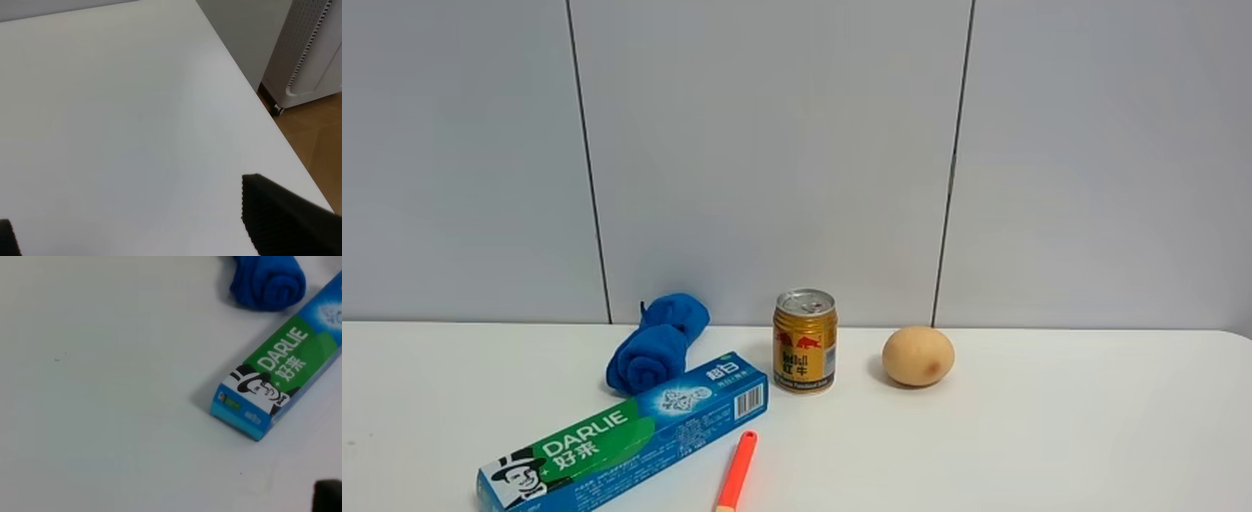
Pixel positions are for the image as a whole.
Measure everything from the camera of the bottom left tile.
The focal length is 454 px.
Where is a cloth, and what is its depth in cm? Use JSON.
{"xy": [267, 263], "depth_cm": 50.0}
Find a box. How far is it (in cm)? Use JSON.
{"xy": [282, 368], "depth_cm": 42.5}
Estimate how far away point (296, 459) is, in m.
0.416
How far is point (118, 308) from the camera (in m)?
0.544
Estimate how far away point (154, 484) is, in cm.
39.9
